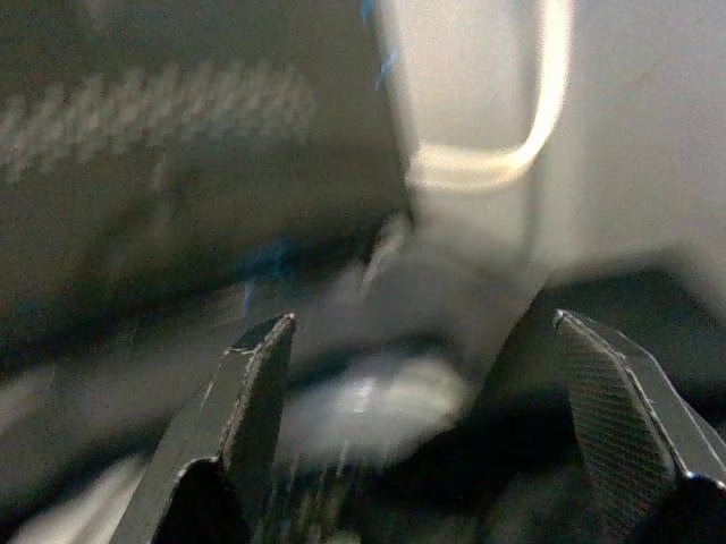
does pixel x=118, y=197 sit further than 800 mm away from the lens No.
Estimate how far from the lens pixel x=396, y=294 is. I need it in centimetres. Around 39 cm.
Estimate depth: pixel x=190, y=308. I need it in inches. Around 14 in.
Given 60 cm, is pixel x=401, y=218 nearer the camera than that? Yes.
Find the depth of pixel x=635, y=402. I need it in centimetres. Around 8 cm.
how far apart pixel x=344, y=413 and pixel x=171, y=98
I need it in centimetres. Around 32 cm.
